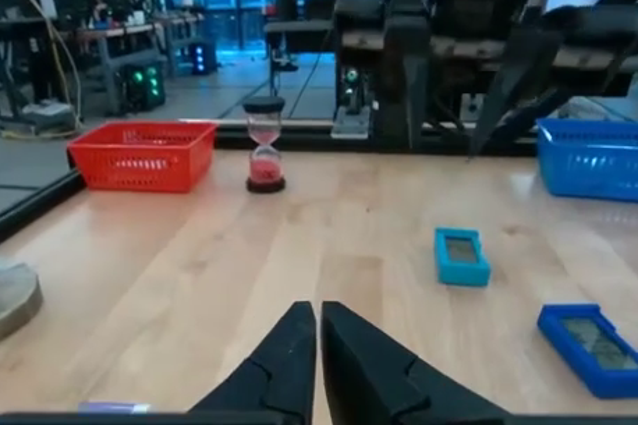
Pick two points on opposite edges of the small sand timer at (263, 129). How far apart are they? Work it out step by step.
Actual size ≈ 10.3 cm
Edge pixels: (263, 96), (265, 192)
Size in the image = √((265 - 263)² + (192 - 96)²) = 96 px
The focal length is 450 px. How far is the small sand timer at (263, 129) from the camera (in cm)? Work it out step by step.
Distance from the camera = focal length · actual size / size in the image = 450 · 10.3 / 96 = 48.3 cm
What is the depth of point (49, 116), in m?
3.661
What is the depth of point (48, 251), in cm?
40.6
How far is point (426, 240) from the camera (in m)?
0.396
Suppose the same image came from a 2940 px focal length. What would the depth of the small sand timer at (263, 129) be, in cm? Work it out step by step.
Distance from the camera = focal length · actual size / size in the image = 2940 · 10.3 / 96 = 315.4 cm
